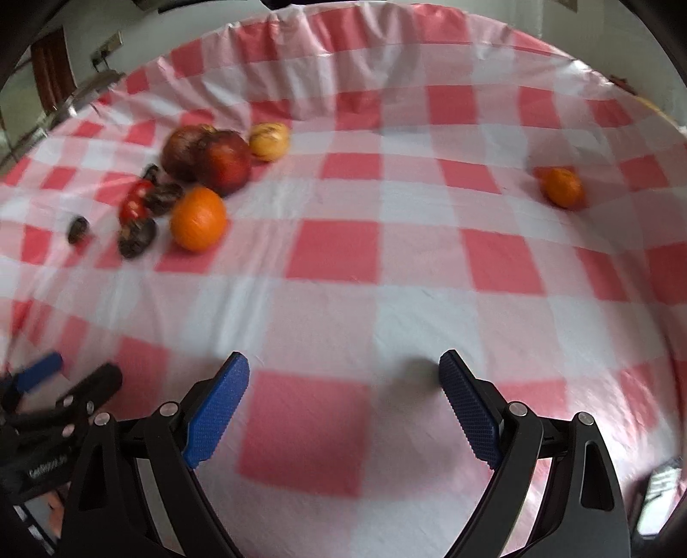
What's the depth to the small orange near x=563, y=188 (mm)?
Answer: Looks like 177 mm.
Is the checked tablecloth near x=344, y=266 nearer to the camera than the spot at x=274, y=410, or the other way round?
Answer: The spot at x=274, y=410, I think.
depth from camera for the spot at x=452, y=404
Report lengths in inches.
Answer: Roughly 3.8 in.
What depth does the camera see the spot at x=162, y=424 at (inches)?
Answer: I'd estimate 2.3 in.
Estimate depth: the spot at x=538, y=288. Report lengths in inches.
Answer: Roughly 5.6 in from the viewpoint.
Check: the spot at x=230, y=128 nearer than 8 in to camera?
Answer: nope
